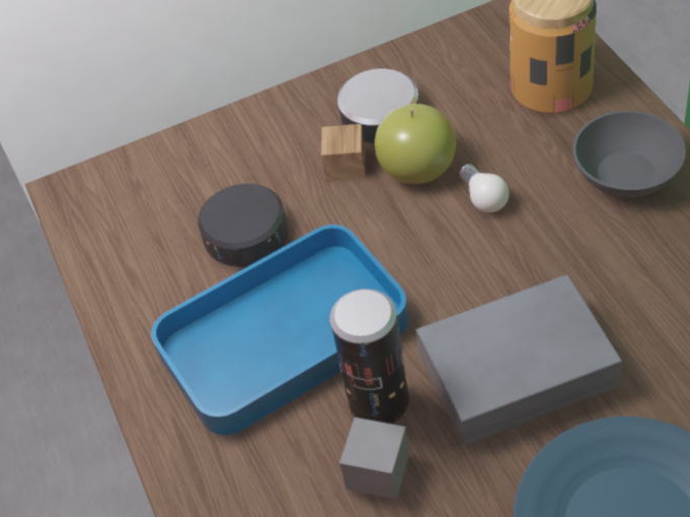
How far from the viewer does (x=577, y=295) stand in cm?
104.6

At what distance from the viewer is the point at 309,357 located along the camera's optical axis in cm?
108.5

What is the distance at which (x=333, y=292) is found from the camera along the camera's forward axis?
1129 millimetres

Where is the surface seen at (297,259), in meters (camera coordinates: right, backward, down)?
(-0.046, -1.152, 0.000)

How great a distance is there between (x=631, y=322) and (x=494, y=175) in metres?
0.198

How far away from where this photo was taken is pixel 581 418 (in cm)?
101.4

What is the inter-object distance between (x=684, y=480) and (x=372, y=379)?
265 millimetres

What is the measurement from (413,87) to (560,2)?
178 millimetres

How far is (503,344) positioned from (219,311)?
278 millimetres

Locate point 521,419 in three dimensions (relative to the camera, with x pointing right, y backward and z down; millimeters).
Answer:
(149, -1010, 136)

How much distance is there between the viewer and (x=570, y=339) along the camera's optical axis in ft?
3.340

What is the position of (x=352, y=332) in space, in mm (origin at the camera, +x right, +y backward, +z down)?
(6, -934, 58)

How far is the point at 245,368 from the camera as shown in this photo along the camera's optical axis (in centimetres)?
108.6

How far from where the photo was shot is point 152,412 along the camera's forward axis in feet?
3.514

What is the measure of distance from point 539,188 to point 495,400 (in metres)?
0.281

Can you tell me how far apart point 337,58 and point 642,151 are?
45.7 cm

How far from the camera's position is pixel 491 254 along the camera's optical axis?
3.736 ft

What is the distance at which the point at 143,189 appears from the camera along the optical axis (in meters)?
1.251
